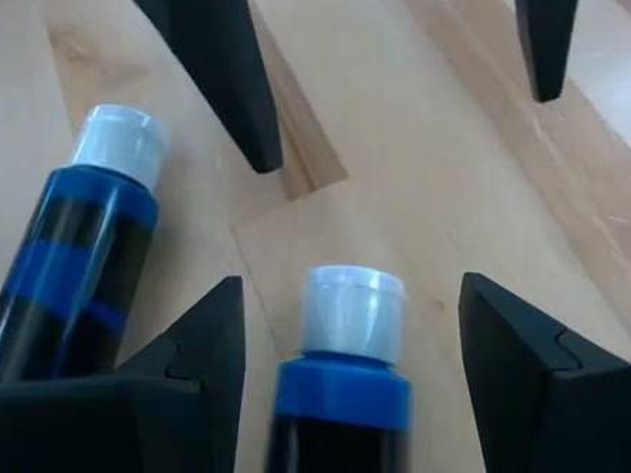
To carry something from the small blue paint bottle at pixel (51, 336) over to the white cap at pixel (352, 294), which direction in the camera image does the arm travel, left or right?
right
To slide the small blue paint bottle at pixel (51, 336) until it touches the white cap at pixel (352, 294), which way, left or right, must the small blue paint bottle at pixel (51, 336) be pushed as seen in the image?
right
